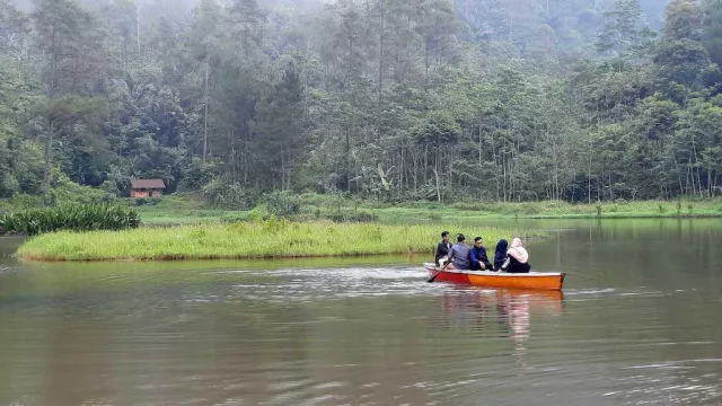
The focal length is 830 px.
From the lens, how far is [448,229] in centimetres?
3334

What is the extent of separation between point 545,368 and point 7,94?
2721 inches

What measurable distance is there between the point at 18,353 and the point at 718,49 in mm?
74655

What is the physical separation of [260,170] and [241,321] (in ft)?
180

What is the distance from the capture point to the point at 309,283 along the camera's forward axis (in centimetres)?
2062

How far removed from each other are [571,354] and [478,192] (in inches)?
2293

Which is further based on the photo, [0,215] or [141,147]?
[141,147]

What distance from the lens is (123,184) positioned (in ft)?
242

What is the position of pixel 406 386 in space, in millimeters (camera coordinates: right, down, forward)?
(534, 2142, 9719)

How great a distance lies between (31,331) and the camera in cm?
1442

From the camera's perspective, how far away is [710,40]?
7581 centimetres

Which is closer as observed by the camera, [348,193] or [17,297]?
[17,297]

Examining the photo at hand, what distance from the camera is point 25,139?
70312 mm

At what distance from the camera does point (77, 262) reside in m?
27.8

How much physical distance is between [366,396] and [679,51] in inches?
2768

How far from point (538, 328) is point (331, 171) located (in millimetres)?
60101

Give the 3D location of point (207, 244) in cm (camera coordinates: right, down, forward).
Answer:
(-532, 142, 2875)

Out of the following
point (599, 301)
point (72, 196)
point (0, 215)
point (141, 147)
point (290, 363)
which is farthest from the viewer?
point (141, 147)

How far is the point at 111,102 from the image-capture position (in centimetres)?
7831

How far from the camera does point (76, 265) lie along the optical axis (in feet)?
87.4

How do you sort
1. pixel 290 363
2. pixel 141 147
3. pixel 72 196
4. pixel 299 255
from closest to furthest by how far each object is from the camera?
pixel 290 363 → pixel 299 255 → pixel 72 196 → pixel 141 147

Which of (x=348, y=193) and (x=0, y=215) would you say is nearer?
(x=0, y=215)

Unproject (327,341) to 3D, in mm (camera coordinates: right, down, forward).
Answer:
(-515, 2139, 12875)
